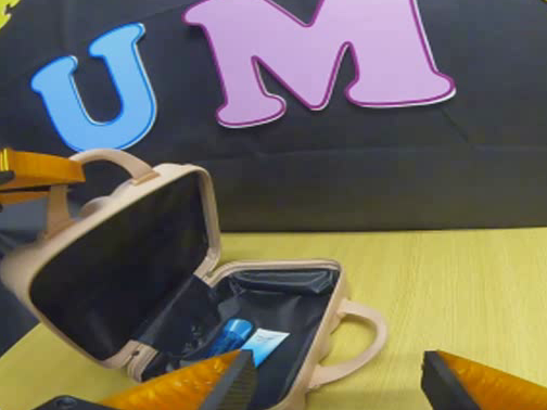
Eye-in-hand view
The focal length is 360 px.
Q1. How far apart are the wooden table at 503,307 and the spot at pixel 150,104 in real space, point to point? Spell it out.
A1. Sixty-nine centimetres

Q2. Compare the wooden table at 503,307 with the spot at pixel 437,205: which one is closer to the camera?
A2. The wooden table at 503,307

Q3. Which object has the greater depth, the spot at pixel 472,62 or the spot at pixel 203,12?
A3. The spot at pixel 203,12

Q4. Distance between the spot at pixel 437,205 and the spot at pixel 433,27 please
Spell it out.
A4. Thirty-four centimetres

Q5. So which is further, the spot at pixel 533,306 or the spot at pixel 221,41?
A5. The spot at pixel 221,41

Q6. How far does the camera sit from the spot at pixel 150,104? Spell it out.
A6. Fifty-eight centimetres

Q7. Estimate the distance between the camera and the spot at pixel 433,27. Spell it out.
A7. Thirty-nine centimetres

